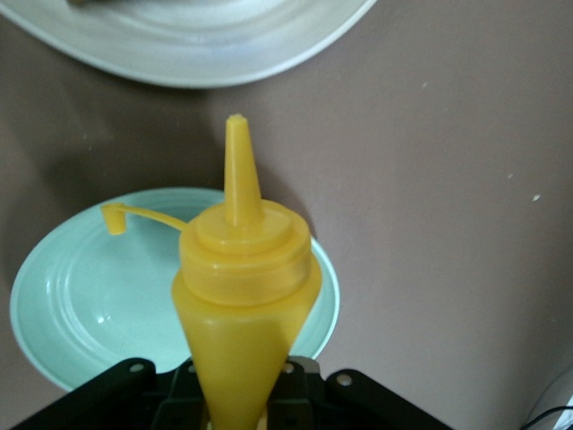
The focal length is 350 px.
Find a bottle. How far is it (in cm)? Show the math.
Position in the image: (244, 296)
Endpoints: (176, 307), (310, 237)
Apparent size = sqrt((310 - 176)^2 + (307 - 237)^2) = 151 px
Actual size: about 4.3 cm
Depth = focal length * actual size / apparent size = 350 * 4.3 / 151 = 10.0 cm
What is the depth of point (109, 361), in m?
0.251
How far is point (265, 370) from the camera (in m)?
0.100
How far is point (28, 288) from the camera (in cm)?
19.6
